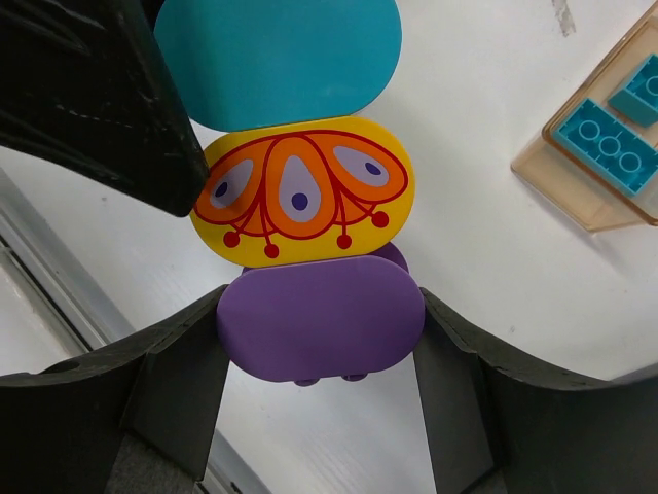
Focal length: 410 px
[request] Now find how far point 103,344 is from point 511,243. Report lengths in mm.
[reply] 299
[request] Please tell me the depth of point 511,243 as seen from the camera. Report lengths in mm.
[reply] 276
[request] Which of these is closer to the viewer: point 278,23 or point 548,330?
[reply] point 278,23
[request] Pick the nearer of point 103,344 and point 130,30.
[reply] point 130,30
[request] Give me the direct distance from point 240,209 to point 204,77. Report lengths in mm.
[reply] 35
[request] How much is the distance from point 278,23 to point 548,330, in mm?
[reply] 256
